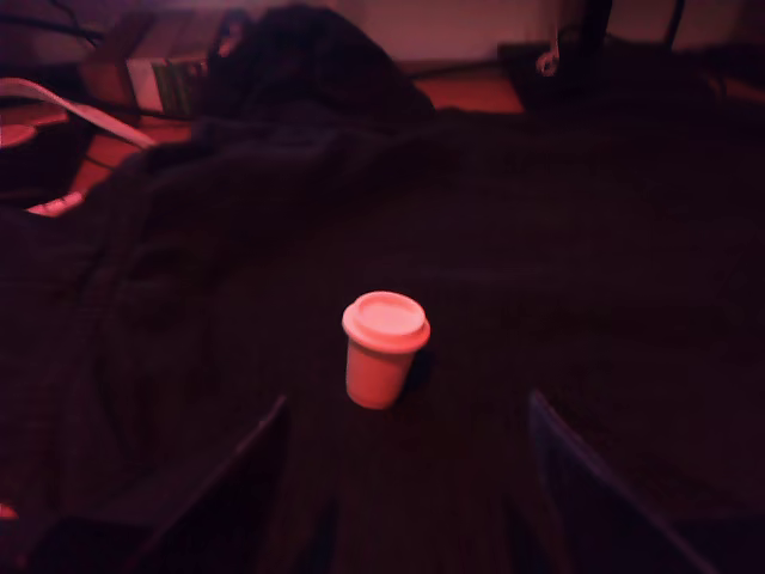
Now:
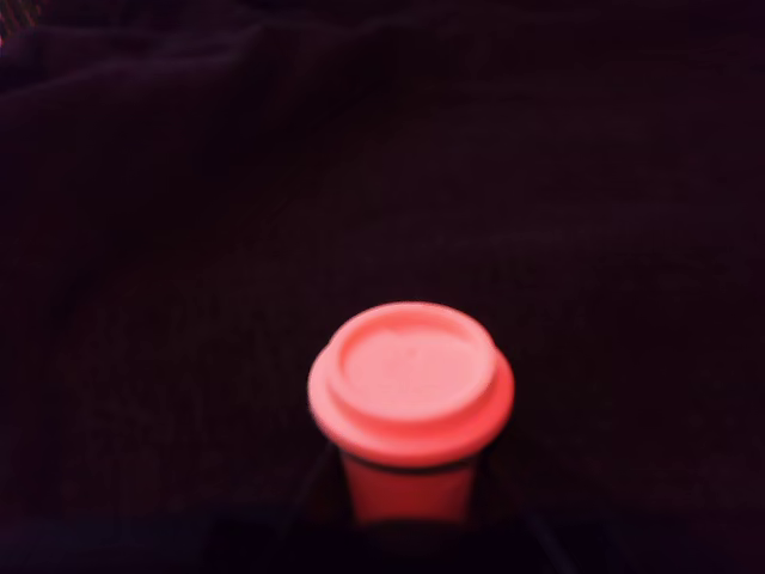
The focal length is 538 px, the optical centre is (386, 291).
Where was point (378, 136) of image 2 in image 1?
[397, 198]
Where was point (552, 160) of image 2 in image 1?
[501, 227]
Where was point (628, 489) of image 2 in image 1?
[486, 392]
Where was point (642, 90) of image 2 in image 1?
[573, 189]
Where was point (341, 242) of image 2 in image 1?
[365, 257]
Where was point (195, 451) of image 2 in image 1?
[277, 347]
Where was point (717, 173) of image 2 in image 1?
[598, 248]
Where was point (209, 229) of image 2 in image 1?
[292, 239]
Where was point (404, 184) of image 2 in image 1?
[408, 229]
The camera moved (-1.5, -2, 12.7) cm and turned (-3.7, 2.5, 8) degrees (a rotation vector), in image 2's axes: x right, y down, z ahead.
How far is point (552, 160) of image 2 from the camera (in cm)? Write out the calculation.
In image 1: (501, 227)
Lens distortion: small
Corrected for the turn = (501, 227) rotated by (3.7, -2.5, -8) degrees = (465, 178)
Parallax in x = 465 - 552 = -87 px
Pixels from centre = 465 - 386 = 79 px
Depth = (focal length × move right - pixels from centre × move ahead) / parallax = (538 × (-1.5) - 79 × 12.7) / (-87) = (-807 - 1003.3) / (-87) = -1810.3 / (-87) = 20.8 cm
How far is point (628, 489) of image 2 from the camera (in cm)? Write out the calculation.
In image 1: (486, 392)
Lens distortion: small
Corrected for the turn = (486, 392) rotated by (3.7, -2.5, -8) degrees = (472, 343)
Parallax in x = 472 - 628 = -156 px
Pixels from centre = 472 - 386 = 86 px
Depth = (focal length × move right - pixels from centre × move ahead) / parallax = (538 × (-1.5) - 86 × 12.7) / (-156) = (-807 - 1092.2) / (-156) = -1899.2 / (-156) = 12.2 cm
